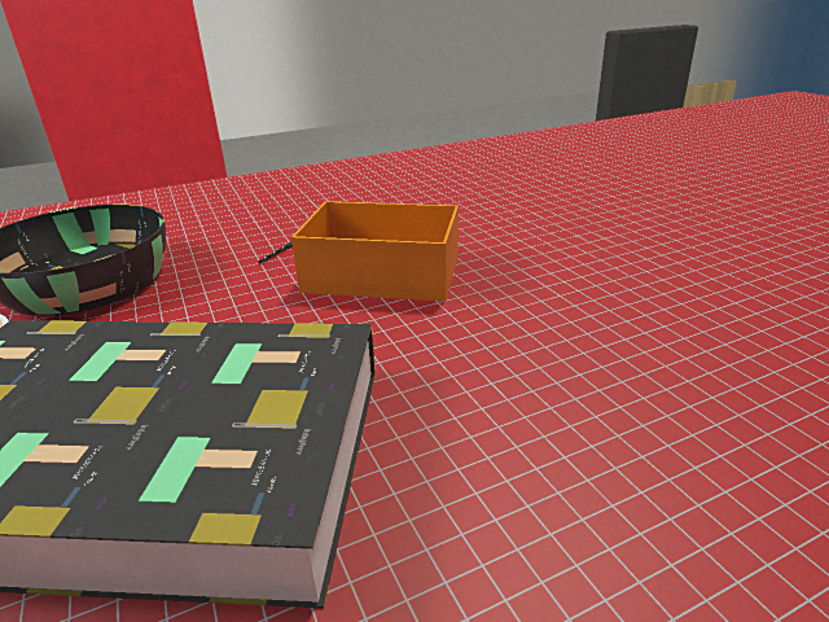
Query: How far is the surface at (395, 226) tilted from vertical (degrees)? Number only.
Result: 0
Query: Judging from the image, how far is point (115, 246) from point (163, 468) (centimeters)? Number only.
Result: 29.5
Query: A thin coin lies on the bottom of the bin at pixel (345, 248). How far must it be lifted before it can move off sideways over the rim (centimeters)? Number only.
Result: 3.7
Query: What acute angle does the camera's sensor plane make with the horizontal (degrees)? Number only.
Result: 60
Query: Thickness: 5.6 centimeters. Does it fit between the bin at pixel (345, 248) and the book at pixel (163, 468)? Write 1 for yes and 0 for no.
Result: 1
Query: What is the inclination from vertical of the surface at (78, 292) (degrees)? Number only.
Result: 18
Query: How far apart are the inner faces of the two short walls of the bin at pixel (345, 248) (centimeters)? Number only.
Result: 9.3
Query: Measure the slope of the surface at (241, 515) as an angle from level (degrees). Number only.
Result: 0
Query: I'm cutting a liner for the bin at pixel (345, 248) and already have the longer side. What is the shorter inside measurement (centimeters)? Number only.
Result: 6.3
